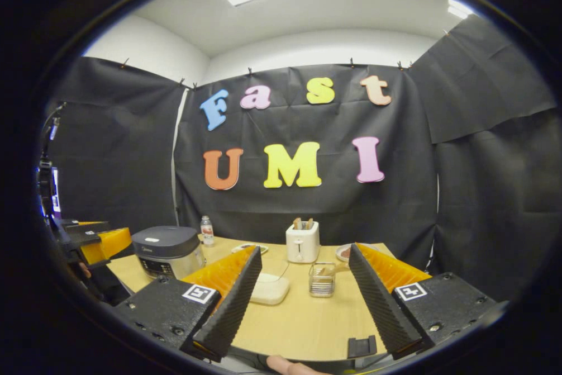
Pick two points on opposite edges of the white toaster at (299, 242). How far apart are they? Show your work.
Real span ~ 13.3 cm
Edge pixels: (286, 243), (319, 241)
Span in the image = sqrt((319 - 286)**2 + (243 - 241)**2) = 33 px
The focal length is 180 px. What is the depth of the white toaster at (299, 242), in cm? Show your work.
Depth = focal length * real span / span in the image = 180 * 13.3 / 33 = 72.5 cm
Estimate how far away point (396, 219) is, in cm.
91.6
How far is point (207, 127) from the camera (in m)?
1.167
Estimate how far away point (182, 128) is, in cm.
112.3
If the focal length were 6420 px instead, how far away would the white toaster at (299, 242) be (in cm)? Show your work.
Depth = focal length * real span / span in the image = 6420 * 13.3 / 33 = 2587.5 cm
